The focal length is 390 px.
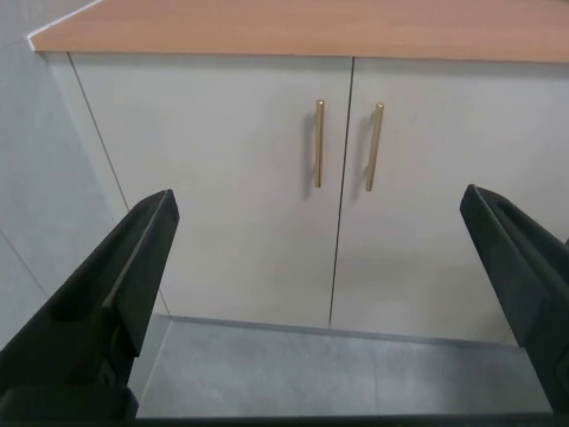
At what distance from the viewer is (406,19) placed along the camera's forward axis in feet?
1.946

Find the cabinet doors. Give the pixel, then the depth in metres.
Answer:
[247,178], 0.663 metres

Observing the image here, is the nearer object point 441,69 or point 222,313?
point 441,69

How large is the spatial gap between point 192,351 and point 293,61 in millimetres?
818

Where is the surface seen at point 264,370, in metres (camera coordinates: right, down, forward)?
(-0.052, 0.407, 1.004)

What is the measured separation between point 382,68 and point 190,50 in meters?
0.250

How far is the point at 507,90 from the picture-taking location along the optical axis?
0.511 meters

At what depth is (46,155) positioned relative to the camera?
1.848ft

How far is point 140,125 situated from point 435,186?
18.85 inches

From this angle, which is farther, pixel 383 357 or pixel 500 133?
pixel 383 357

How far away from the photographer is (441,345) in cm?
103.9

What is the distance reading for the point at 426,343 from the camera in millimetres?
1046

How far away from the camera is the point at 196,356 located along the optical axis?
3.391ft

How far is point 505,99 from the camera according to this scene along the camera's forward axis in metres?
0.520

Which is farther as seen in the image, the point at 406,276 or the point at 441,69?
the point at 406,276

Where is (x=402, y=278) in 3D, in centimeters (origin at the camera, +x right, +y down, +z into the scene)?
(24.3, 13.5, 80.4)

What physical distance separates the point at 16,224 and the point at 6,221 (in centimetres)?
1.7

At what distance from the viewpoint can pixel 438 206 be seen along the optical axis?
0.662 metres
